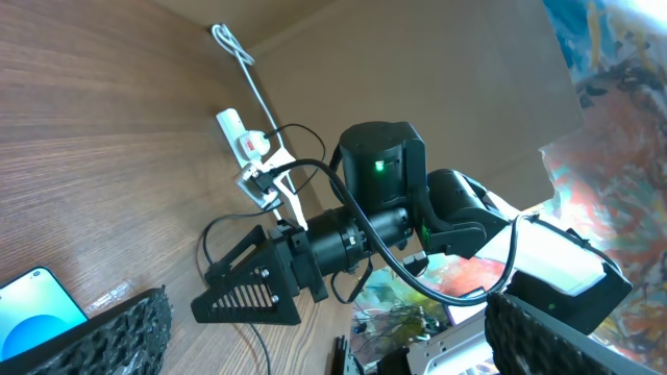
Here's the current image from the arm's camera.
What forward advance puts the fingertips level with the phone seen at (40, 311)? Something like 0.092 m.
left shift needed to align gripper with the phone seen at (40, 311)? Yes
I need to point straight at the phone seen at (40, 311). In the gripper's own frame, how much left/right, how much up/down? Move the gripper 0.195 m left and 0.100 m down.
